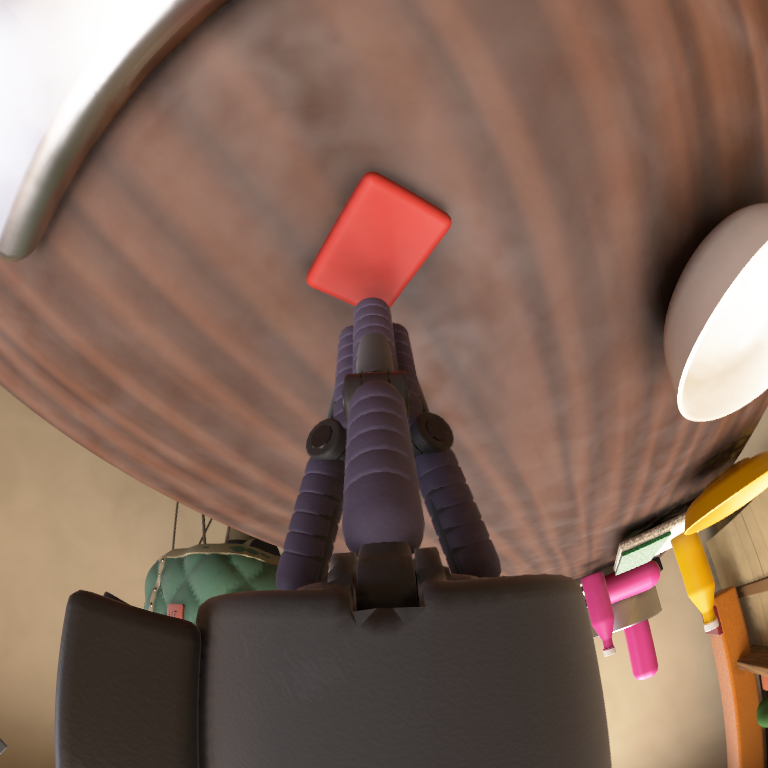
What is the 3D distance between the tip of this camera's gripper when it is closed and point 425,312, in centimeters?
5.0

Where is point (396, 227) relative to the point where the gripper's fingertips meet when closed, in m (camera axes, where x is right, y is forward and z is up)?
(0.008, -0.004, 0.045)

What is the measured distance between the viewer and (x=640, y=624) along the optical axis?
0.69 metres

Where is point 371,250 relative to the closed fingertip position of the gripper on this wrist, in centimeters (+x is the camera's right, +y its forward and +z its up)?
(-0.1, 0.3, 3.8)

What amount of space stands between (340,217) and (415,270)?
3.8 cm

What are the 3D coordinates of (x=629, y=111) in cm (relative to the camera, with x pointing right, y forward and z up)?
(10.3, 9.4, 11.4)

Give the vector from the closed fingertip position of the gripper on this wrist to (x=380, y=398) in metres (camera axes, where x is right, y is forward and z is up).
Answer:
(0.003, -0.054, -0.018)

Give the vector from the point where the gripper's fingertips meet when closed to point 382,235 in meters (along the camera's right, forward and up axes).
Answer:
(0.003, -0.001, 0.043)

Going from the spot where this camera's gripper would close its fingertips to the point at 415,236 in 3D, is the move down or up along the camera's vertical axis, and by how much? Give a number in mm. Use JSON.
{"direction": "up", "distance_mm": 43}

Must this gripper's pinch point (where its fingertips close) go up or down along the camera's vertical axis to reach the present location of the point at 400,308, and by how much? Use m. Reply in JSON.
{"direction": "up", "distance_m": 0.021}

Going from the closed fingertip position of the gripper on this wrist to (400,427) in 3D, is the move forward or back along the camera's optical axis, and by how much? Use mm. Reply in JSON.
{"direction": "back", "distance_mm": 60}

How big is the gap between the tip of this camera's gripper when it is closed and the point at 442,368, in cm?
7.6

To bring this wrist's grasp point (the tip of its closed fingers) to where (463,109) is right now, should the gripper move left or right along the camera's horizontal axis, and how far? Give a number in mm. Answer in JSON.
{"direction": "right", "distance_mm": 33}

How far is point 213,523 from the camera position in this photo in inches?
92.46

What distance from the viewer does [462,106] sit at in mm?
102

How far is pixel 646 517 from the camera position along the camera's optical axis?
500 mm

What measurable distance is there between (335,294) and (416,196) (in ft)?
0.17

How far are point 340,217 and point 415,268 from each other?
3.7cm

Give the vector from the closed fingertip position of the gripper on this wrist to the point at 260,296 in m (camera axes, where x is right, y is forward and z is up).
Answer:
(-0.054, 0.026, 0.026)

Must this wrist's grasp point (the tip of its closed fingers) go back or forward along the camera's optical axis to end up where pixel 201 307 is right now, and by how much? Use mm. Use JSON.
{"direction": "forward", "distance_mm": 26}
